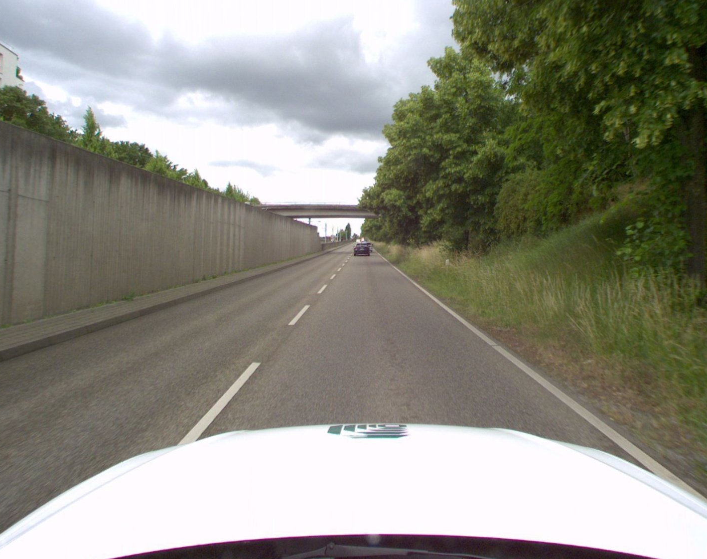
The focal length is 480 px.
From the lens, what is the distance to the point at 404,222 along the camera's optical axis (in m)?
33.3

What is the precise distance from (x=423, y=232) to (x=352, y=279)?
13236 mm

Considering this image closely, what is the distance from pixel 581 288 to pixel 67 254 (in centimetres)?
969

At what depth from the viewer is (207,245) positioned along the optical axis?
18309 mm

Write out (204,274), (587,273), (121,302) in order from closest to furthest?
(587,273) → (121,302) → (204,274)

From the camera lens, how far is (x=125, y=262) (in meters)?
12.0

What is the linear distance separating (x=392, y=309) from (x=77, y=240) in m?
6.89

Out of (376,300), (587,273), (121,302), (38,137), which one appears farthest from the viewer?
(376,300)

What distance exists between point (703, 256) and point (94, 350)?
31.2ft

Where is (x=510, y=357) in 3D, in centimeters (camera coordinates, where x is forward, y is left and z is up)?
(656, -211, -102)

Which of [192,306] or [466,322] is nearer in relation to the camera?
[466,322]

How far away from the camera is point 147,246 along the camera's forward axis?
13218mm

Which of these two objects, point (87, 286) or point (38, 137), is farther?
point (87, 286)

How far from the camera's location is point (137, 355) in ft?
22.8

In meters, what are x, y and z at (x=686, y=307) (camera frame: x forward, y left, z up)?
(6.16, -4.26, -0.34)

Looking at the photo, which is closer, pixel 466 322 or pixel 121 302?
pixel 466 322

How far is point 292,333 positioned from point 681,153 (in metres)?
6.43

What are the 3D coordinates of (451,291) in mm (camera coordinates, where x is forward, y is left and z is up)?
(14796, -3004, -346)

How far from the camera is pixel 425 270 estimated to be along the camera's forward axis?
22667 mm

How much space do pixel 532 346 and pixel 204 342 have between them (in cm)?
509

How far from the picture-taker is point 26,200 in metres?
8.39

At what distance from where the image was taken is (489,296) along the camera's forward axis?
11.9 metres

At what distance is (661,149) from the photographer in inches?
276
